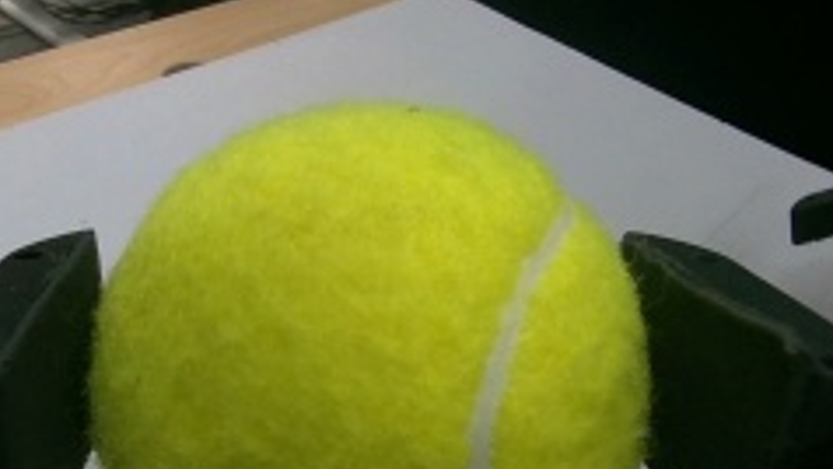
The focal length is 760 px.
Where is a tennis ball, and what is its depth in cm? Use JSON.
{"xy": [372, 358], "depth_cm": 7.5}
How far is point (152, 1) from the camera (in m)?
2.070
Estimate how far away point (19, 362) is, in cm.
8.0
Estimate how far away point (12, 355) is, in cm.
7.8
